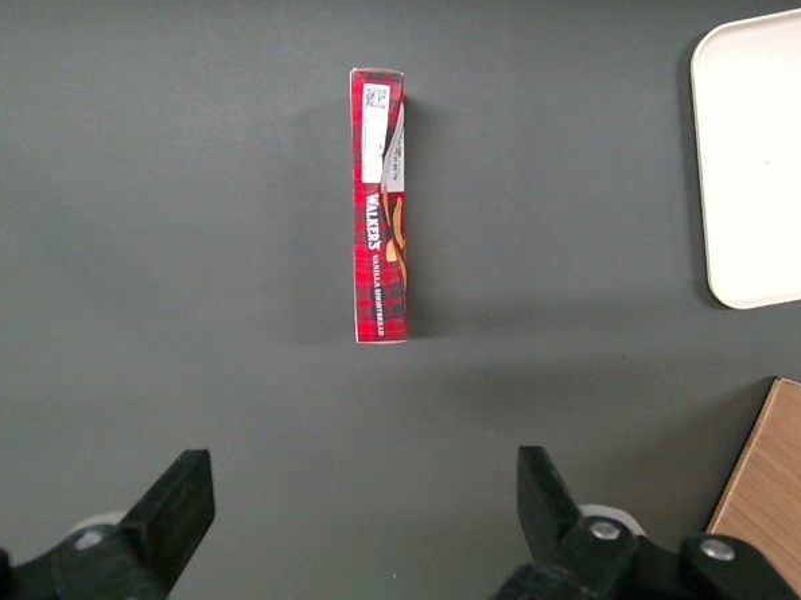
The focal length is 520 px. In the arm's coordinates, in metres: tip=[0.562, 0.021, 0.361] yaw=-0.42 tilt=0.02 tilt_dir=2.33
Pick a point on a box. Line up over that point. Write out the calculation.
Box: at (376, 88)
Where the gripper would land: (388, 295)
Error right in the picture ≈ -0.007 m
Error up in the picture ≈ 0.160 m
Picture right, in the arm's axes = (cos(yaw), sin(yaw)) = (cos(-0.42), sin(-0.42)) = (0.913, -0.408)
Picture up, in the arm's axes = (-sin(yaw), cos(yaw)) = (0.408, 0.913)
Move = error right × picture right + error up × picture up = -0.007 × (0.913, -0.408) + 0.160 × (0.408, 0.913) = (0.059, 0.149) m
Target = tip + move = (0.562, 0.021) + (0.059, 0.149) = (0.621, 0.170) m
Distance to move = √(0.059² + 0.149²) = 0.160 m
Already lined up (within 0.02 m)? 0.160 ≥ 0.02, so no
